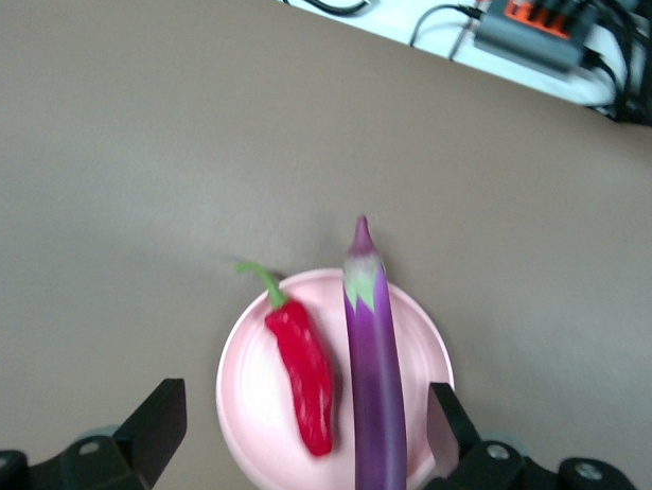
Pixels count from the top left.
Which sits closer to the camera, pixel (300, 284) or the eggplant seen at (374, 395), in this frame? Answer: the eggplant seen at (374, 395)
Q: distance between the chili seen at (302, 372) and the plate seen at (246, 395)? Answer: 6.5 cm
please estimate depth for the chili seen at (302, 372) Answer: 32.8 cm
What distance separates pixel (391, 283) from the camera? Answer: 36.6 cm
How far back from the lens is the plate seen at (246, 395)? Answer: 35.7 cm
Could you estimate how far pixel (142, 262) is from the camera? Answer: 38.5 cm
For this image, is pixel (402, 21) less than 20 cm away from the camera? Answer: no
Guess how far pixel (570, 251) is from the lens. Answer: 35.7 cm
